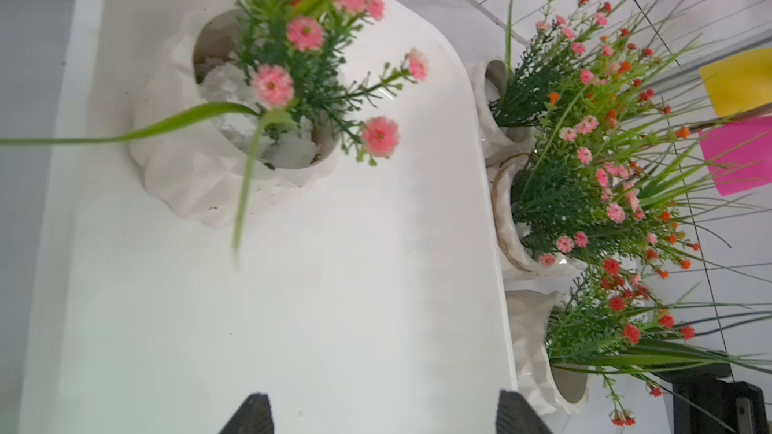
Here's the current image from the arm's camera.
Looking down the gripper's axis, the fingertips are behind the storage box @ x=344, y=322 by 5.2 inches.
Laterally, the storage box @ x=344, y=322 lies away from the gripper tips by 0.8 inches left.
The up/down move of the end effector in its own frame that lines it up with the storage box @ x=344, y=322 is 4.1 inches down.
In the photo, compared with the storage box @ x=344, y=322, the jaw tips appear lower.
